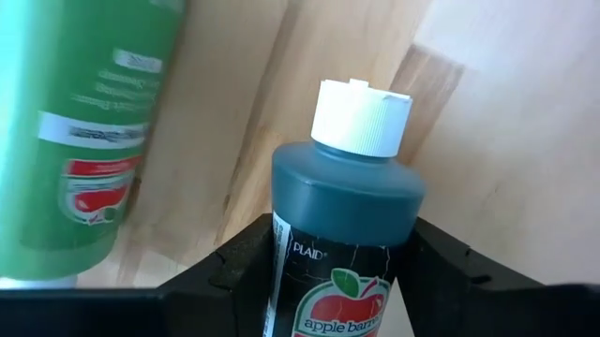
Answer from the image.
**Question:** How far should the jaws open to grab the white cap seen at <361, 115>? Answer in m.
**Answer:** 0.026 metres

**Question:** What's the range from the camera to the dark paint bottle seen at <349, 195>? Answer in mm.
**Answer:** 76 millimetres

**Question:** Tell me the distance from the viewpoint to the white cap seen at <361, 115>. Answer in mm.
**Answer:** 81 millimetres

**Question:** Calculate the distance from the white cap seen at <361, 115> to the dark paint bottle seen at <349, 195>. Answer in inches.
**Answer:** 0.9 inches

